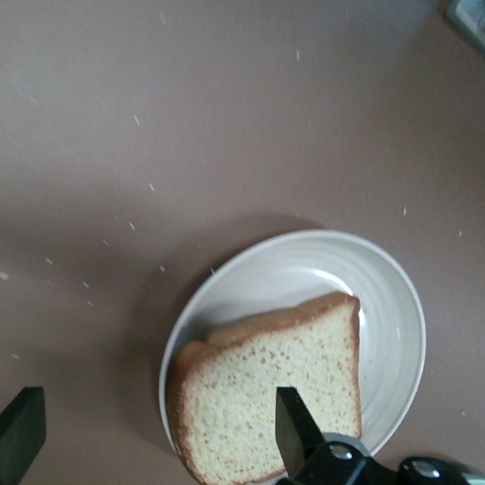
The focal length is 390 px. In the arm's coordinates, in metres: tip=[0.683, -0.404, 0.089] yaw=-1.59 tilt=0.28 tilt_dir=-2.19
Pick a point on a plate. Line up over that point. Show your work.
Plate: pixel (287, 270)
Where the gripper would land: (135, 306)
Gap right in the image ≈ 0.104 m
Gap up in the image ≈ 0.019 m
Image right, in the arm's axes = (cos(yaw), sin(yaw)) = (cos(-1.59), sin(-1.59)) = (-0.019, -1.000)
Image up, in the arm's axes = (-sin(yaw), cos(yaw)) = (1.000, -0.019)
Move = gap right * image right + gap up * image up = 0.104 * (-0.019, -1.000) + 0.019 * (1.000, -0.019) = (0.017, -0.104) m
Goal = tip + move = (0.683, -0.404) + (0.017, -0.104) = (0.700, -0.508) m
Length of the move = sqrt(0.017^2 + (-0.104)^2) = 0.105 m
Lined up already (within 0.02 m)? 0.105 >= 0.02, so no
